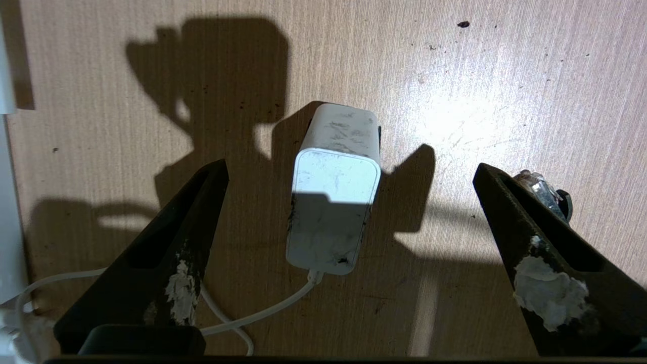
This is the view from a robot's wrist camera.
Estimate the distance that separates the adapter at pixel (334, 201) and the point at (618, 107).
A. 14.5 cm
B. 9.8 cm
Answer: A.
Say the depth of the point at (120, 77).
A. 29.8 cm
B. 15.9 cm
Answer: B.
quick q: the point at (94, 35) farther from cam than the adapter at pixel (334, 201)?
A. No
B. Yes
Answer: B.
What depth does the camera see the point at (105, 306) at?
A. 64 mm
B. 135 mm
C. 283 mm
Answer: A.
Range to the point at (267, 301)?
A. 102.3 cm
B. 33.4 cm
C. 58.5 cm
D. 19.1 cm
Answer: D.
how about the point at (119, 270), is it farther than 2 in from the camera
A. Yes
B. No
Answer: A.
